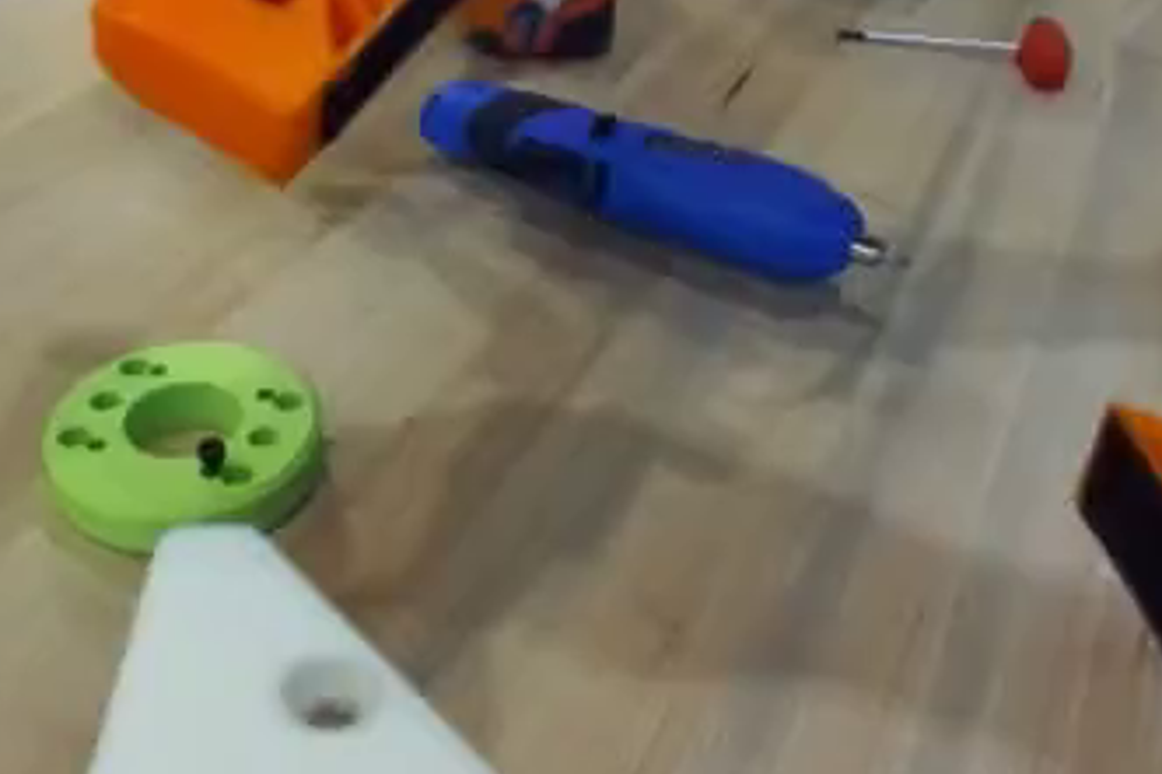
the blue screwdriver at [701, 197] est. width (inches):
1.7
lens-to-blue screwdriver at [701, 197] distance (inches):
20.3
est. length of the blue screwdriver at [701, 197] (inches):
8.4
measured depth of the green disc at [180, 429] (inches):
17.1
